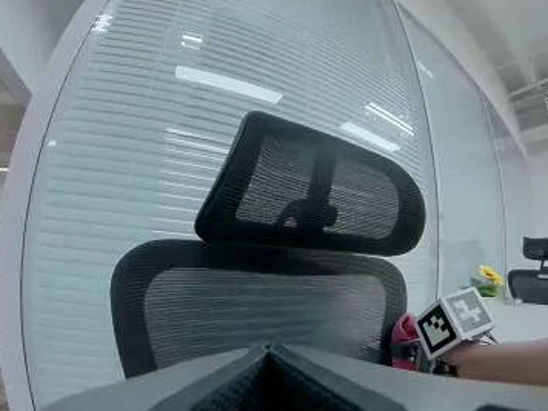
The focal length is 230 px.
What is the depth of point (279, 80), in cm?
51.6
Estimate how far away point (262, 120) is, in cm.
25.7
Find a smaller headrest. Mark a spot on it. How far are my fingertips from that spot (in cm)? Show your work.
Where the fingertips would meet: at (277, 330), depth ≈ 11.0 cm
Smaller headrest: at (293, 187), depth ≈ 28.3 cm
Forward = object depth − fingertip depth = 28.3 − 11.0 = 17.3 cm
Right of the fingertips ≈ 3.1 cm
Down from the fingertips ≈ -9.9 cm
Distance = √(forward² + right² + down²) = √(17.3² + 3.1² + (-9.9)²) = 20.2 cm
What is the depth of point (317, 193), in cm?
31.0
